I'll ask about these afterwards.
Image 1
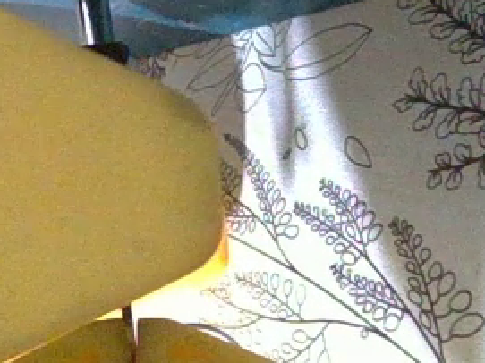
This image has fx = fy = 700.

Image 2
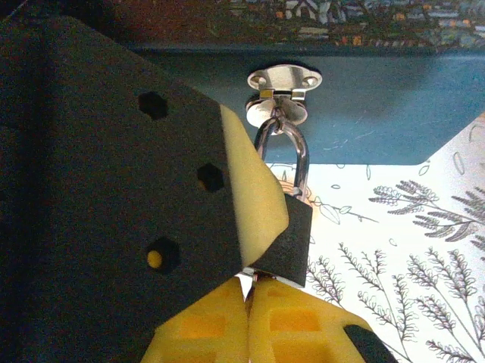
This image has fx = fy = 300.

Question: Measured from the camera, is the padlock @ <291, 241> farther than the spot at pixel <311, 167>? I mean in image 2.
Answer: No.

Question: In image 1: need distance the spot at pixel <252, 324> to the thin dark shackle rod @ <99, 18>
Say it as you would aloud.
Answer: Six centimetres.

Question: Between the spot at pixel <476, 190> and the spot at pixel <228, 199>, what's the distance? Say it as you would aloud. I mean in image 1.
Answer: Five centimetres.

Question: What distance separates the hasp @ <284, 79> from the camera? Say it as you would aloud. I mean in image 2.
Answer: Nine centimetres.

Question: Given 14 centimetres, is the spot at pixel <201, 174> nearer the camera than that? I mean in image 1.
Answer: Yes.

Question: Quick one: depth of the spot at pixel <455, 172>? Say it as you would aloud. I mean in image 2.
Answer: Fifteen centimetres.

